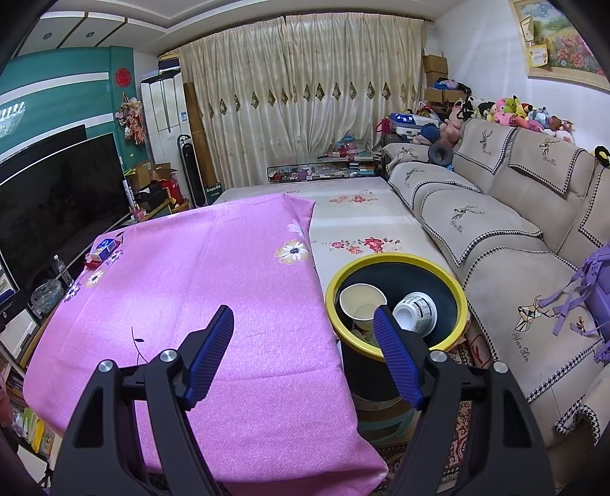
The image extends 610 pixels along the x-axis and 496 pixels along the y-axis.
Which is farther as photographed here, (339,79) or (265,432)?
(339,79)

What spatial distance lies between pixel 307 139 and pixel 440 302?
109.60 inches

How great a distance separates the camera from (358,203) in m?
1.839

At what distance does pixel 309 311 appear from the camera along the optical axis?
290 millimetres

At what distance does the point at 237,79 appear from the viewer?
2.231 meters

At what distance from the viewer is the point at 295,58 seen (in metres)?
2.079

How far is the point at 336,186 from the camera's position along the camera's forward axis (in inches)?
88.46

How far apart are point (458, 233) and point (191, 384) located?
1.156m

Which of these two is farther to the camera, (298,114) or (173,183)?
(298,114)

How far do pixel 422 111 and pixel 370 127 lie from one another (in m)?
0.687

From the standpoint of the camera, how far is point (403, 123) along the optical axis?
188.1 centimetres

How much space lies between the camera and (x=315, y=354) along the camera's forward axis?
236mm

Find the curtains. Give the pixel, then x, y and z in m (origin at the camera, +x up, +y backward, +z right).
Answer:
(305,95), at (1.846, -2.372, 0.035)

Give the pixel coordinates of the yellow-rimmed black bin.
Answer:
[370,374]

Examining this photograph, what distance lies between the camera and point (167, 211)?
2094mm

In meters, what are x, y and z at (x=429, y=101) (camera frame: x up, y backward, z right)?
(1.664, -1.954, 1.413)

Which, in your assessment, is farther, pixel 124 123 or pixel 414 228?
pixel 124 123

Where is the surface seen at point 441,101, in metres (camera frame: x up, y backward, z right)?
(1.509, -1.709, 1.401)

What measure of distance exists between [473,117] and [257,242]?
226.9cm
